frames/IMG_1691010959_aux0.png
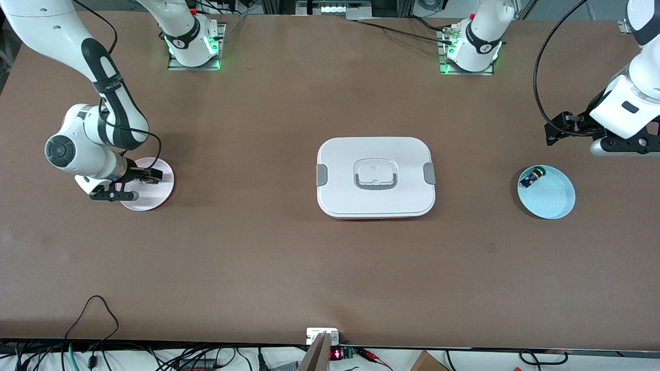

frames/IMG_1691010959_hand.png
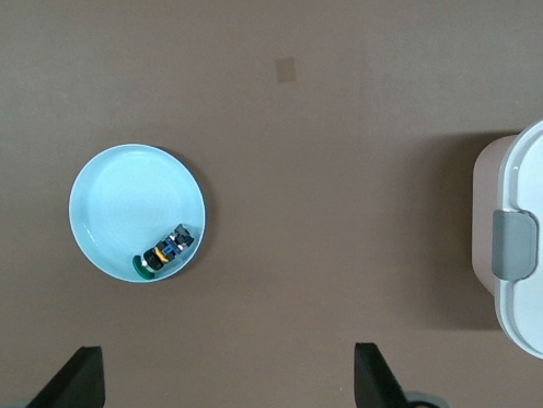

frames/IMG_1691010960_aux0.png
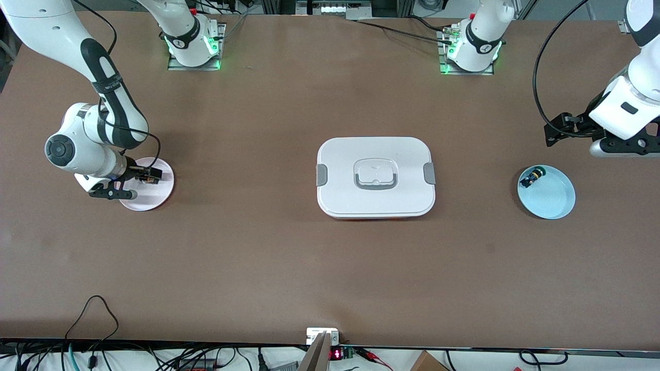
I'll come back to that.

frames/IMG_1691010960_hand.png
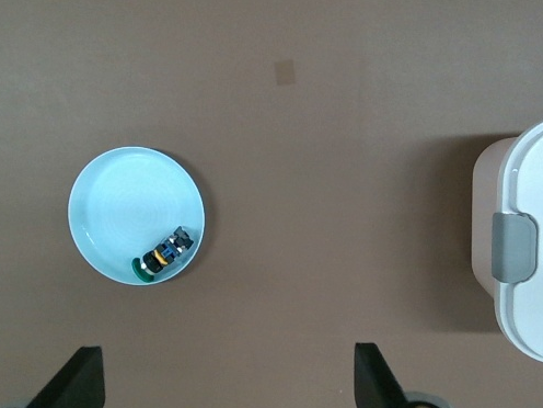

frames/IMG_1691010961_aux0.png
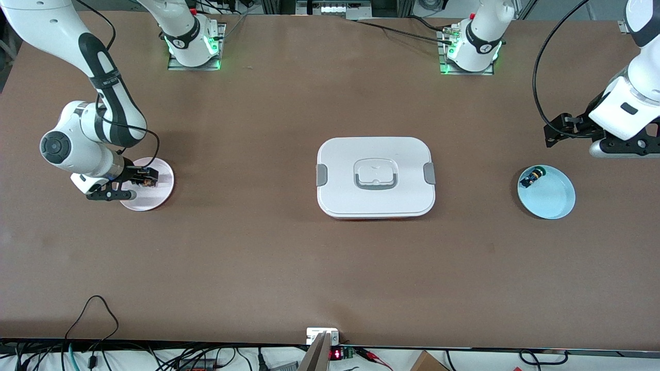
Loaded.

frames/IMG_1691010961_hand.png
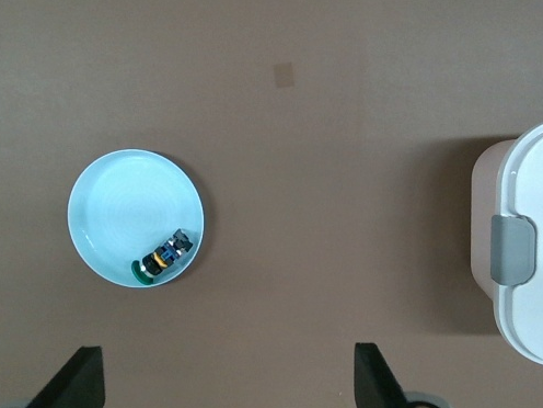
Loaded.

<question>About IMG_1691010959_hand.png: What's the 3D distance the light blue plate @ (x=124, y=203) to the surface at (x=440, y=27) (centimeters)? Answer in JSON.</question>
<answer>{"estimate_cm": 45.9}</answer>
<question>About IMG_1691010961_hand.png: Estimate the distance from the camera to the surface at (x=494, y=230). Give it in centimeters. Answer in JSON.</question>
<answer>{"estimate_cm": 39.4}</answer>
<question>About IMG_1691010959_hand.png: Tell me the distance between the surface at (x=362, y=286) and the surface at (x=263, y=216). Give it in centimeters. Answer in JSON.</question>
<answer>{"estimate_cm": 16.0}</answer>
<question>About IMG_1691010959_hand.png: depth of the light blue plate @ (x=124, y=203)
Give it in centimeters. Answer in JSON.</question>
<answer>{"estimate_cm": 57.1}</answer>
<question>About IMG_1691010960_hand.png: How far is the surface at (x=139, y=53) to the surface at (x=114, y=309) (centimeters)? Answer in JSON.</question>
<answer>{"estimate_cm": 35.1}</answer>
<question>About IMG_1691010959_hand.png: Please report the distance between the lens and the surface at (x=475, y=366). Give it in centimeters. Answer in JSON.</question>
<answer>{"estimate_cm": 56.9}</answer>
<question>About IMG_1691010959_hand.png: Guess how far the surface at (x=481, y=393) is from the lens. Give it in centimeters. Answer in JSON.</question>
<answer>{"estimate_cm": 57.4}</answer>
